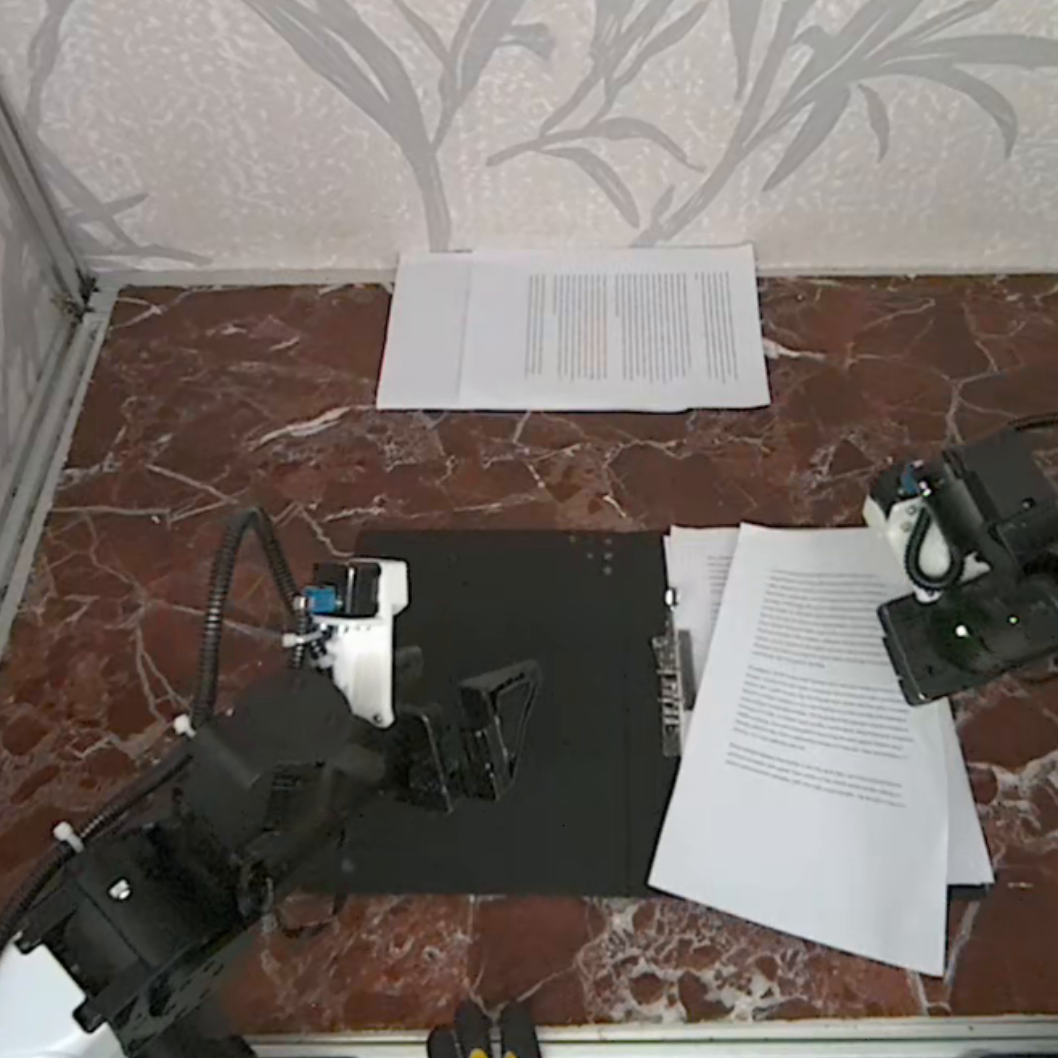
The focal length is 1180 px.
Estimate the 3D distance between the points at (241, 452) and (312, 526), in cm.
11.4
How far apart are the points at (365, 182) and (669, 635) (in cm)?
54.7
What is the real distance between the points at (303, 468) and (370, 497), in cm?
7.6
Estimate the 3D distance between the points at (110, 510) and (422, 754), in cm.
52.7
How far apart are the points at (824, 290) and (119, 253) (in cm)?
74.1
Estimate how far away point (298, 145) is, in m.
1.15
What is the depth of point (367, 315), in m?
1.22
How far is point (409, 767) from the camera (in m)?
0.66
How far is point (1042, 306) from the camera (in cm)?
122.6
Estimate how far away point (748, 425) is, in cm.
112.2
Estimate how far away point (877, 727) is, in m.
0.91
